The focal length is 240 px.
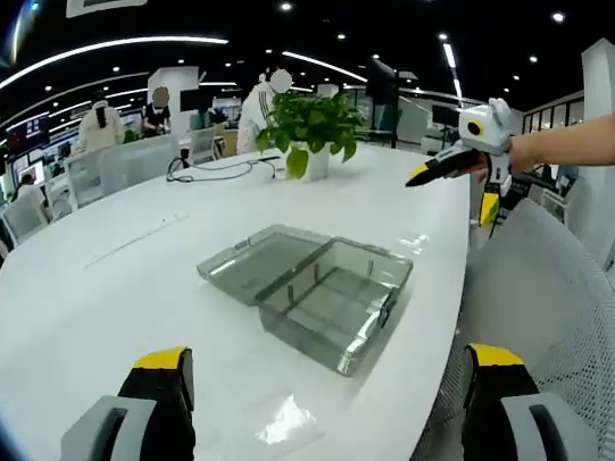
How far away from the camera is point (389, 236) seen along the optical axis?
1.405 ft

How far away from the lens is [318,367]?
0.198m

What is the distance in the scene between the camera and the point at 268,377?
18.7cm

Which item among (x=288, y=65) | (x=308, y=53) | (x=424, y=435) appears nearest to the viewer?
(x=424, y=435)

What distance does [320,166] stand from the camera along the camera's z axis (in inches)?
29.61

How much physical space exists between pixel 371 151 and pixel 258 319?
4.784 ft

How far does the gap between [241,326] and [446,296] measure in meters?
0.264

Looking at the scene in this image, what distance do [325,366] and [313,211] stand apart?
0.373 m

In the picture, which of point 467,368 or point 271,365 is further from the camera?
point 271,365

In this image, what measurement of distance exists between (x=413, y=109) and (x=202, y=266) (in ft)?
18.591

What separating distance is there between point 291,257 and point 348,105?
0.581 meters

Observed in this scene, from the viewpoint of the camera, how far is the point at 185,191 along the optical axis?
2.270 feet

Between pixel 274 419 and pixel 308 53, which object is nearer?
pixel 274 419

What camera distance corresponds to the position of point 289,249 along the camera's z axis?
13.49 inches

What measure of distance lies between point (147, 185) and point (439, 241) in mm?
1015

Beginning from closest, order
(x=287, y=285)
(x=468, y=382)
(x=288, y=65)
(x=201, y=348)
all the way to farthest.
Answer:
(x=468, y=382), (x=201, y=348), (x=287, y=285), (x=288, y=65)

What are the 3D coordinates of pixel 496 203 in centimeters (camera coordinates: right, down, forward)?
(25.6, -4.2, 25.3)

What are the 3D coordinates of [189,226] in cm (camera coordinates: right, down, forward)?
(-25.2, -1.1, 46.7)

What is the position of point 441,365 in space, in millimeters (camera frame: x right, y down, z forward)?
(133, 135, 185)

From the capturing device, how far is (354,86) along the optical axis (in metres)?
4.855

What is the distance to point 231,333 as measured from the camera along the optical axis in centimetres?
23.3

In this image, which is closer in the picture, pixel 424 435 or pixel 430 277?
pixel 424 435

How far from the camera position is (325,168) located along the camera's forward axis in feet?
2.573
